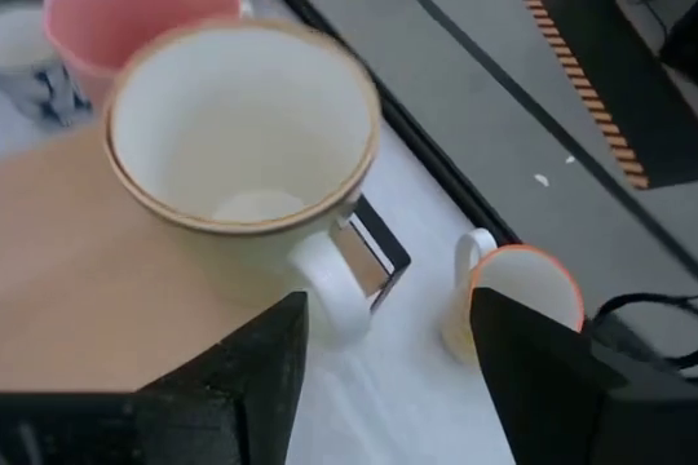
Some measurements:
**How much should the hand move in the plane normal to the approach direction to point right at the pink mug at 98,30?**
Left by 13.2 centimeters, up by 7.8 centimeters.

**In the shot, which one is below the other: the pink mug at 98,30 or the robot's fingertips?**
The robot's fingertips.

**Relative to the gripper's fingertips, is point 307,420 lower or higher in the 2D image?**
Lower.

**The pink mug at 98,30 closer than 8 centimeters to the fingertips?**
No.

